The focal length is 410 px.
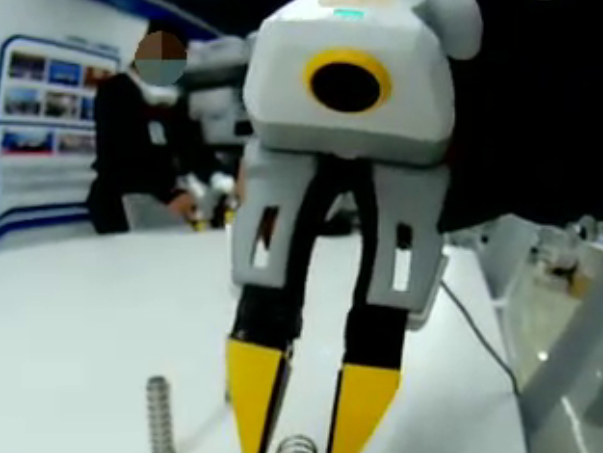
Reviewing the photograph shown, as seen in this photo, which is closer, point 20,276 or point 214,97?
point 20,276

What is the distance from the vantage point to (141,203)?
143.1 centimetres

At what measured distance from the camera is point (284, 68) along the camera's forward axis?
12.6 centimetres

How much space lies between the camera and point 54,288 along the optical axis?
593 mm

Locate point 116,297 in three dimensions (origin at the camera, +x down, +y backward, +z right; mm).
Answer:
(100, -568, -280)

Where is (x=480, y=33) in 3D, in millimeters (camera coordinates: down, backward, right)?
(-74, -129, 65)

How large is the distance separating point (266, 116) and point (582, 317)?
0.329 meters

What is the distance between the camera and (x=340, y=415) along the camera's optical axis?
0.127m

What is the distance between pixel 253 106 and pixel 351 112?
37mm

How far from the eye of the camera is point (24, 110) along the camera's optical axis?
75.62 inches

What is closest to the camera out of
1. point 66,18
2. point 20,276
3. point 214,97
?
point 20,276

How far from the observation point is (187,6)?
3134 millimetres

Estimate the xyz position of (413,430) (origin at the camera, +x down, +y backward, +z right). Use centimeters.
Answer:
(15.2, -27.5, 8.8)

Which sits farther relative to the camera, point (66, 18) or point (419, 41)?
point (66, 18)

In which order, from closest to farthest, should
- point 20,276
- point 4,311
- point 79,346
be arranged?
point 79,346
point 4,311
point 20,276

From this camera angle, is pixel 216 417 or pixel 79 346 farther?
pixel 79 346

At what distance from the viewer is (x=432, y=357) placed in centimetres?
43.1

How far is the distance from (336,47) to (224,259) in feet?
2.823

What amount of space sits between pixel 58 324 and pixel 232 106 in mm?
2780

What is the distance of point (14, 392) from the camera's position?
10.27 inches

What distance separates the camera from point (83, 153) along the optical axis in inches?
93.93

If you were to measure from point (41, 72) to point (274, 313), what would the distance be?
2593mm

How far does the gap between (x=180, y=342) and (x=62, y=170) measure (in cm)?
233.0
